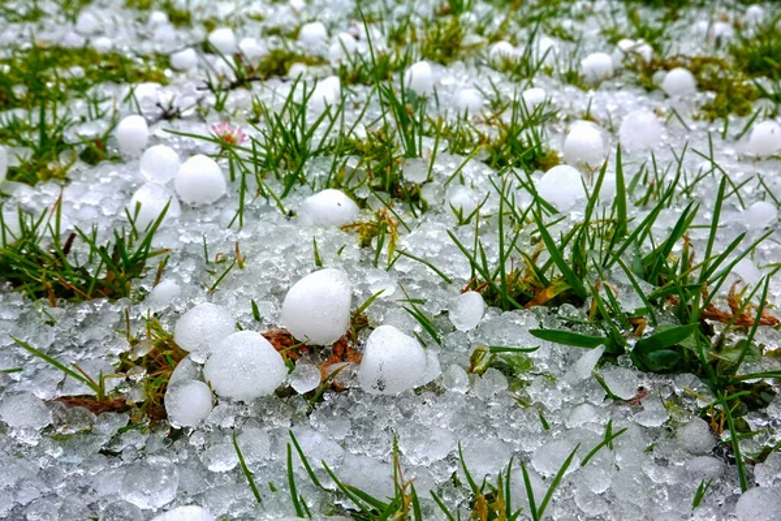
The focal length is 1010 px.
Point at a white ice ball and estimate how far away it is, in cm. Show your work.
Location: (245, 366)
Endpoints: (203, 367), (284, 366)
Apparent size = sqrt((284 - 203)^2 + (367 - 366)^2) = 81 px
Real size: about 1.4 cm
Distance from the camera = focal length * real size / apparent size = 1010 * 1.4 / 81 = 17.5 cm
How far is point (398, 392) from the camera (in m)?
0.179
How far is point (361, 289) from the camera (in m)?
0.197
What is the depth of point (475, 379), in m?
0.183
